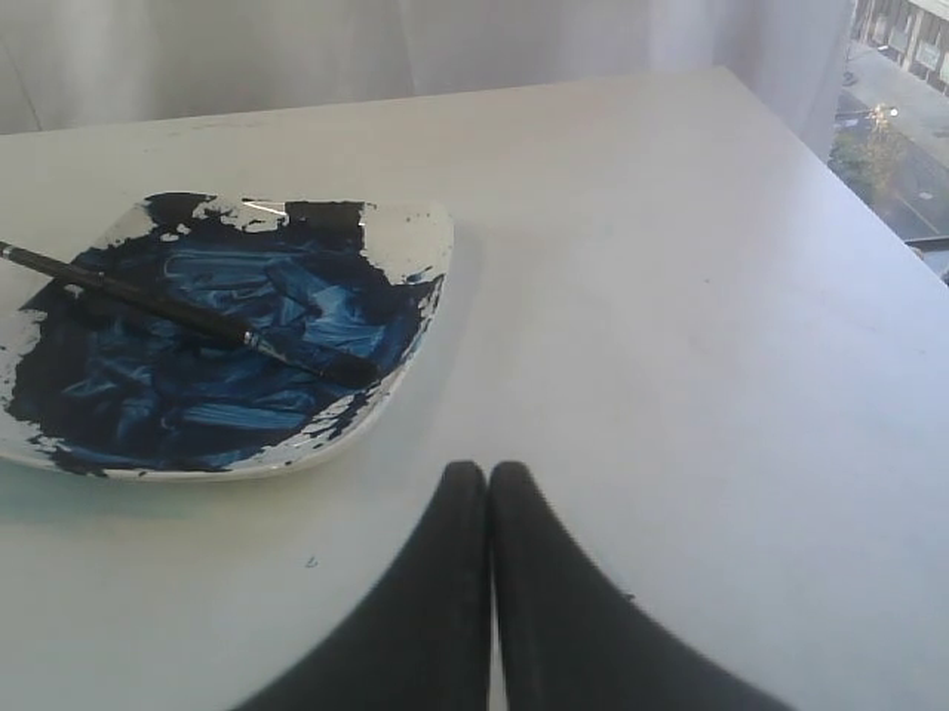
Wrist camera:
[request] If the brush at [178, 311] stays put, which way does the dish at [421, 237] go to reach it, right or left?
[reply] left
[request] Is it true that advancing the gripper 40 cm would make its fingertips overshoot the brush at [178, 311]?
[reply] Yes.
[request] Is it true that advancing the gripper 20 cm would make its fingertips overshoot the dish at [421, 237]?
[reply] No.
